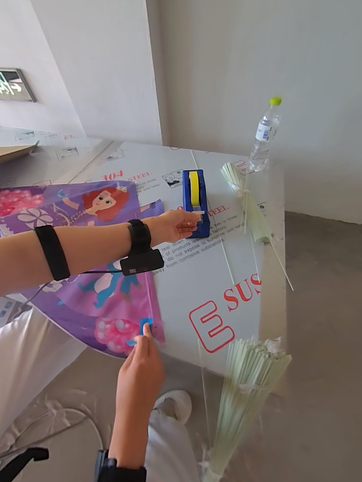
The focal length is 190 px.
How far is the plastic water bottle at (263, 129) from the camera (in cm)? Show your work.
Edges: (277, 96), (253, 171)
Actual size ~ 27.7 cm
Size in the image = sqrt((277 - 253)**2 + (171 - 96)**2) = 79 px
Distance from the camera = focal length * actual size / size in the image = 190 * 27.7 / 79 = 66.6 cm
